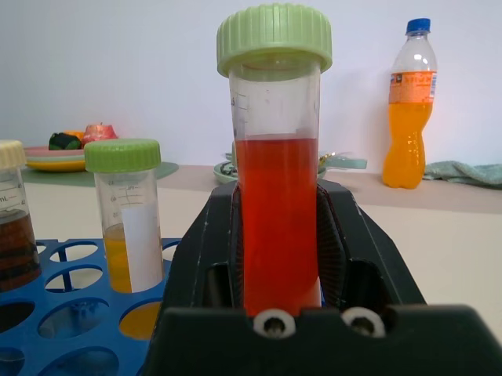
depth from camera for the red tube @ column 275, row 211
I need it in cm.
Roughly 8.4 cm from the viewpoint.
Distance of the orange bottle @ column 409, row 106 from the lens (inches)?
18.2 in from the camera.
